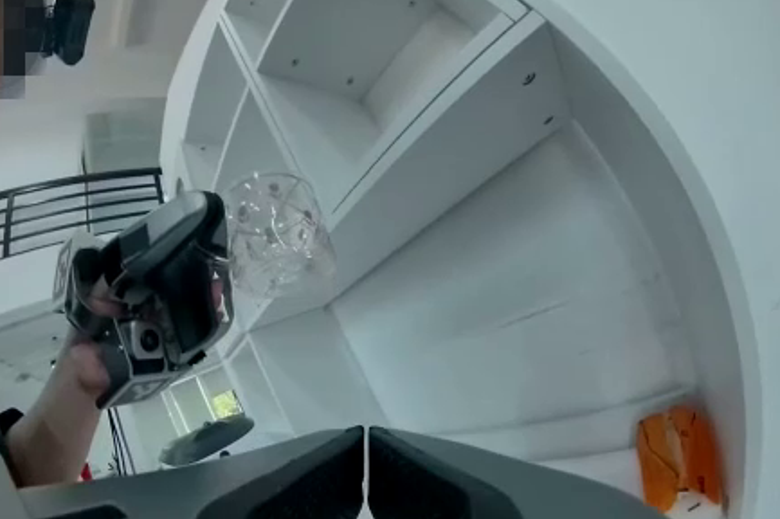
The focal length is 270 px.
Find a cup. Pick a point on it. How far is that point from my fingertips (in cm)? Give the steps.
Where the fingertips would meet: pixel (354, 428), depth ≈ 10.7 cm
Cup: pixel (274, 226), depth ≈ 20.1 cm
Forward = object depth - fingertip depth = 20.1 - 10.7 = 9.4 cm
Right of the fingertips ≈ -6.8 cm
Down from the fingertips ≈ -11.1 cm
Total distance = sqrt(forward^2 + right^2 + down^2) = sqrt(9.4^2 + (-6.8)^2 + (-11.1)^2) = 16.1 cm
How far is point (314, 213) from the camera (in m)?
0.216
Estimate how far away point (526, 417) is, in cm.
44.9
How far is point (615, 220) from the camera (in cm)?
29.6
